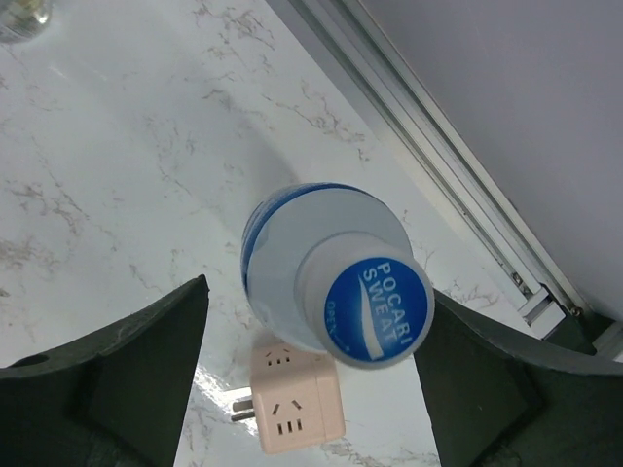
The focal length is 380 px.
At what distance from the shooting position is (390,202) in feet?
0.98

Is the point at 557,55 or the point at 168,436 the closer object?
the point at 168,436

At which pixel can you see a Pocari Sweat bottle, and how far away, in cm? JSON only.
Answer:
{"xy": [321, 264], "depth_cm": 9.2}

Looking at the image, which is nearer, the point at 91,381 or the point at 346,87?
the point at 91,381

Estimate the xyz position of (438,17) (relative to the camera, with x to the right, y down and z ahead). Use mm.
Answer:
(87, -146, 254)

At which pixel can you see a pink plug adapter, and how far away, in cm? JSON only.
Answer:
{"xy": [293, 410], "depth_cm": 24.4}

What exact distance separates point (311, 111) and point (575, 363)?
0.25 meters

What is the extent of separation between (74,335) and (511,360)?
0.969 ft

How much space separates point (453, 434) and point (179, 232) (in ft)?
0.75

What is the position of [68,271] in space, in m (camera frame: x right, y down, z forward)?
(-0.172, 0.027, 0.269)

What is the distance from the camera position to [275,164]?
28.2 centimetres

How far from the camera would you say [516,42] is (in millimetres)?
221

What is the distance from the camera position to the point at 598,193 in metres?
0.26

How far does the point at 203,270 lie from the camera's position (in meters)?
0.28

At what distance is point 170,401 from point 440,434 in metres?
0.08

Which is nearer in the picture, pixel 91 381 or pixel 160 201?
pixel 91 381

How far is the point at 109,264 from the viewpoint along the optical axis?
0.27m

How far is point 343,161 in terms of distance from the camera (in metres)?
0.29

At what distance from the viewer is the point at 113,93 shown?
0.26 m
